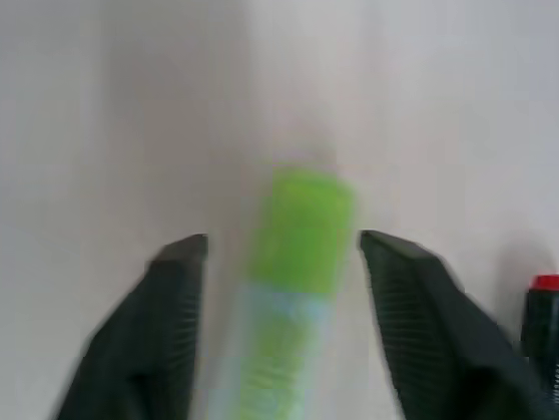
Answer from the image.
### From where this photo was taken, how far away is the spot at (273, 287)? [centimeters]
Approximately 11 cm.

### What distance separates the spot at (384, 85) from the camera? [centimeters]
Approximately 14 cm.

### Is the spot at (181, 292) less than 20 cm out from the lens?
Yes.

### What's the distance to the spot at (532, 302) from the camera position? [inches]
Approximately 5 in.

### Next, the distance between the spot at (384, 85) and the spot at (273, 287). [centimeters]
Approximately 8 cm.

